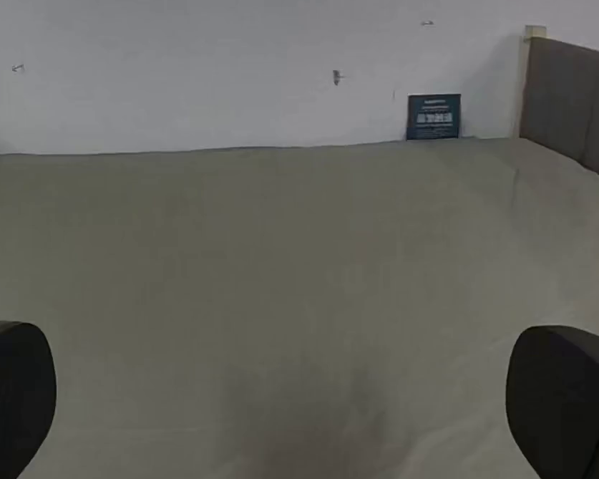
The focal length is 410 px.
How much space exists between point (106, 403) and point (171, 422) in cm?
8.0

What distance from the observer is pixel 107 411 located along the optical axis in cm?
41.5

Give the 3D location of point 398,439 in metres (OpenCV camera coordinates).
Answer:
(0.102, 0.216, 0.400)

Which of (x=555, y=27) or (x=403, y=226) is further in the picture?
(x=555, y=27)

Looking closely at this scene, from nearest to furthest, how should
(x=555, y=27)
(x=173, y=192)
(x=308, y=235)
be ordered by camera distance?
(x=308, y=235)
(x=173, y=192)
(x=555, y=27)

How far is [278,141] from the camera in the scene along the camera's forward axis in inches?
45.52

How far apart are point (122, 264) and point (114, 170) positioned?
1.415 feet

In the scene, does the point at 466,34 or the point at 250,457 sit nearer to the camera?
the point at 250,457

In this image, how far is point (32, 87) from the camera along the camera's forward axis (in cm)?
100.4

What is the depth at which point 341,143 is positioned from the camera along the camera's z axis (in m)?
1.177

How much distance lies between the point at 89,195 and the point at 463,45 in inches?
43.20

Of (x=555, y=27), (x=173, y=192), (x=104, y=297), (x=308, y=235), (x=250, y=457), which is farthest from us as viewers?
(x=555, y=27)

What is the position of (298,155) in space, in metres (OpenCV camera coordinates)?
(-0.003, -0.219, 1.053)

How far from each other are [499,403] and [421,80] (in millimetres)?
949

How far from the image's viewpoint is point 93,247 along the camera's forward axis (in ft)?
2.201

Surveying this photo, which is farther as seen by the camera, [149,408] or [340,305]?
[340,305]

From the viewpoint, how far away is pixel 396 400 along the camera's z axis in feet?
1.446

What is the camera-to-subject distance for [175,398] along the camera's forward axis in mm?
442

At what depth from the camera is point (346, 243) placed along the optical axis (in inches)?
27.54

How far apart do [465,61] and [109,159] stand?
1082 mm

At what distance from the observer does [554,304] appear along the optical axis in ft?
1.715

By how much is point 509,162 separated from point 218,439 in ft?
2.918

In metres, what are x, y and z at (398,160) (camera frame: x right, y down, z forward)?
(0.251, -0.192, 0.999)
